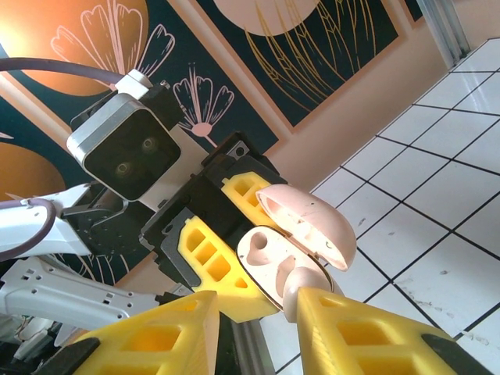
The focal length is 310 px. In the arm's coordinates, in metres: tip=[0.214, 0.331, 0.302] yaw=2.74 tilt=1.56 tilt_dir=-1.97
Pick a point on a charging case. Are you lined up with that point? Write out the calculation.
Charging case: pixel (315, 233)
Spot straight below the gripper: below the picture
Offset right in the picture ≈ 0.023 m
Offset up in the picture ≈ 0.026 m
Picture right, in the arm's axes = (cos(yaw), sin(yaw)) = (cos(2.74), sin(2.74)) = (-0.920, 0.391)
Picture up, in the arm's axes = (-sin(yaw), cos(yaw)) = (-0.391, -0.920)
Move = offset right × picture right + offset up × picture up = 0.023 × (-0.920, 0.391) + 0.026 × (-0.391, -0.920) = (-0.031, -0.015) m
New position = tip + move = (0.214, 0.331) + (-0.031, -0.015) = (0.183, 0.316) m
Distance to move = √((-0.031)² + (-0.015)²) = 0.034 m
Lined up (within 0.02 m)? 0.034 ≥ 0.02, so no
